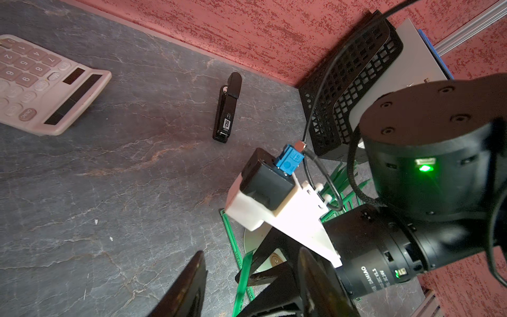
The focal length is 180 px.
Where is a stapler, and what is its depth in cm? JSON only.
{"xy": [228, 110], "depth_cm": 37.6}
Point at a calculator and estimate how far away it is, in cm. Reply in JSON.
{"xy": [41, 88], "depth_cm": 23.7}
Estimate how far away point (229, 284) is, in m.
0.29
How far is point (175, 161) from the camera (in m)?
0.32
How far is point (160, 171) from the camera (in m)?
0.30
